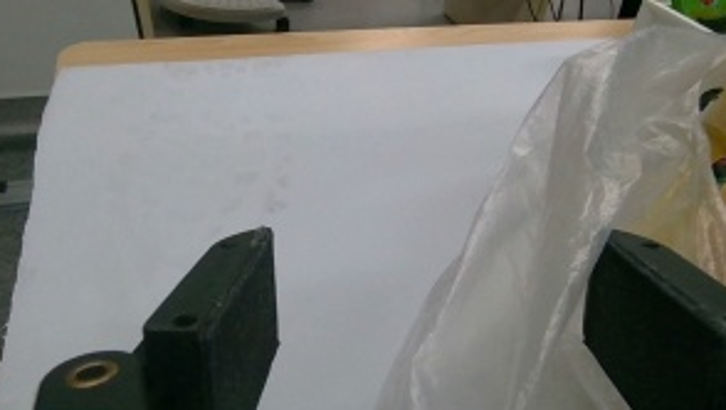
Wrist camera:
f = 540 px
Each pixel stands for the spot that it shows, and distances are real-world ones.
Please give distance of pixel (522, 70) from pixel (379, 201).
22.3 cm
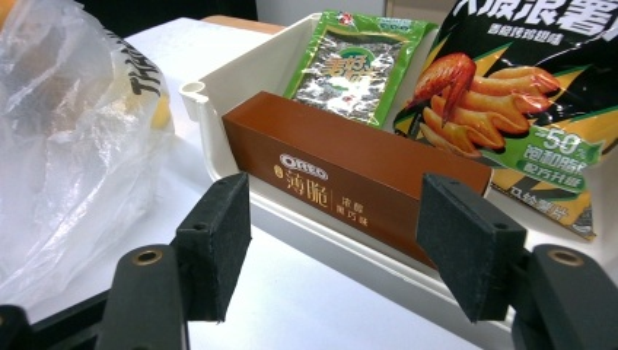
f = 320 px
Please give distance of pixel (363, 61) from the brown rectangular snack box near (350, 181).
14.6 cm
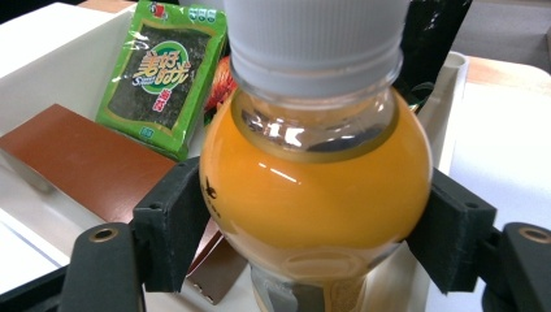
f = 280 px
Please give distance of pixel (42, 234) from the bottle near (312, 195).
21.2 cm
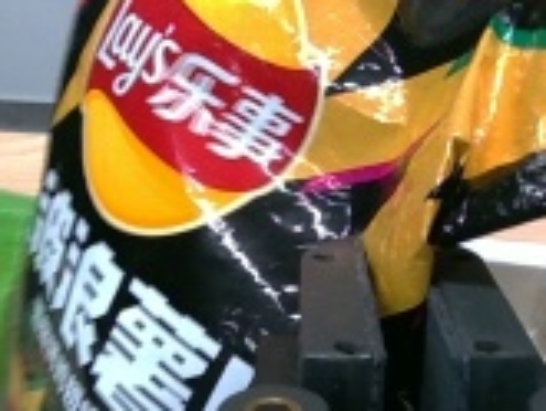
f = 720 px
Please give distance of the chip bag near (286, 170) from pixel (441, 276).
3.5 cm
